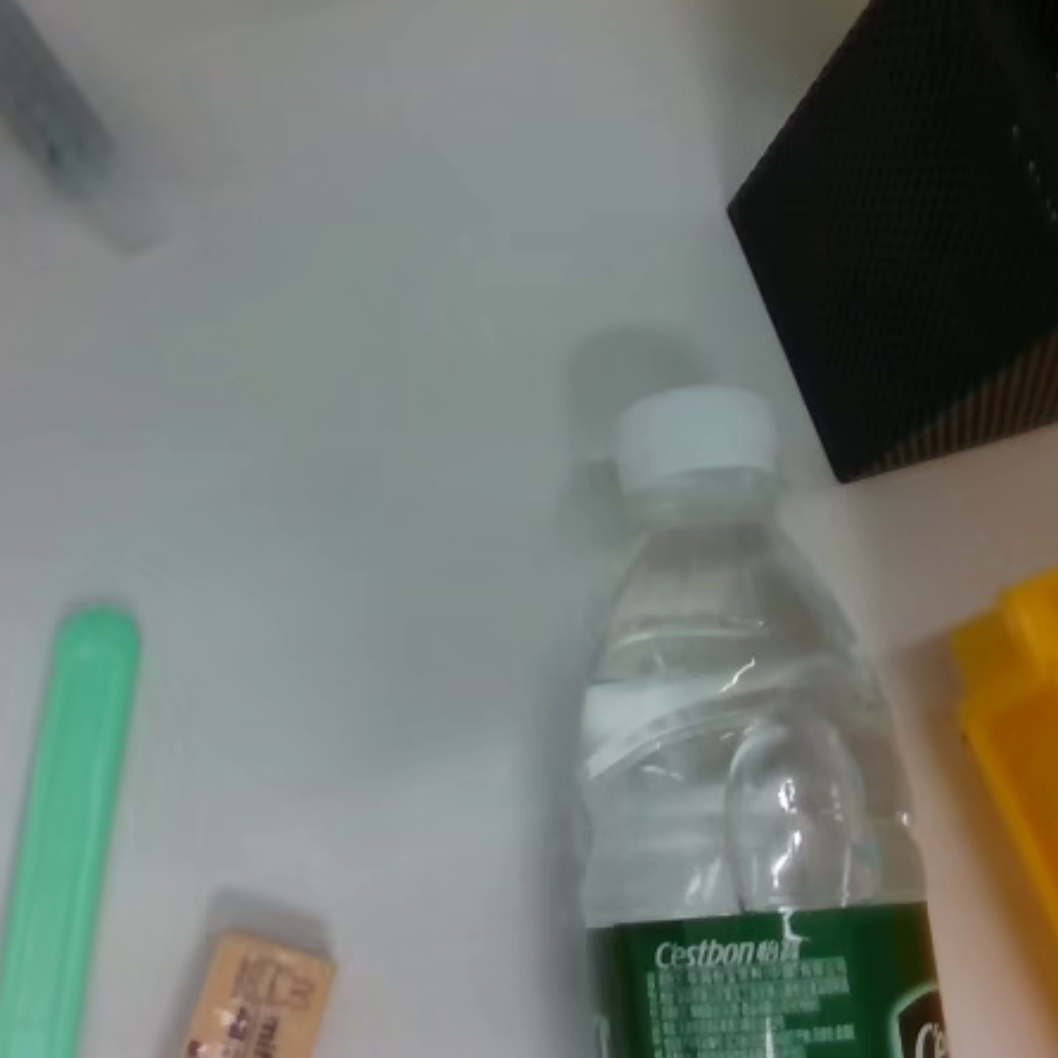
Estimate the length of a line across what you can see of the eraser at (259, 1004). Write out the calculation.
True span ≈ 2.2 cm
Edge pixels: (199, 989), (321, 1020)
Span in the image = √((321 - 199)² + (1020 - 989)²) = 126 px
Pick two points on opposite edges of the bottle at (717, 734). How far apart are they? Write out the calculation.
True span ≈ 5.7 cm
Edge pixels: (581, 753), (891, 712)
Span in the image = √((891 - 581)² + (753 - 712)²) = 313 px
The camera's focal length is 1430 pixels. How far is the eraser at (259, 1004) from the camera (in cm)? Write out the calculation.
Distance = focal length · true span / span in the image = 1430 · 2.2 / 126 = 25.0 cm
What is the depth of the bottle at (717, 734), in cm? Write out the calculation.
Distance = focal length · true span / span in the image = 1430 · 5.7 / 313 = 26.0 cm
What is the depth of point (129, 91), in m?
0.311
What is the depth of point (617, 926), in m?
0.240
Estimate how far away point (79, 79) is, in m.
0.309
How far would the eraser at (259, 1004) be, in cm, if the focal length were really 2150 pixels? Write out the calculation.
Distance = focal length · true span / span in the image = 2150 · 2.2 / 126 = 37.5 cm
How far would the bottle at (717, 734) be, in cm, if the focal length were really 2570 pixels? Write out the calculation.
Distance = focal length · true span / span in the image = 2570 · 5.7 / 313 = 46.8 cm
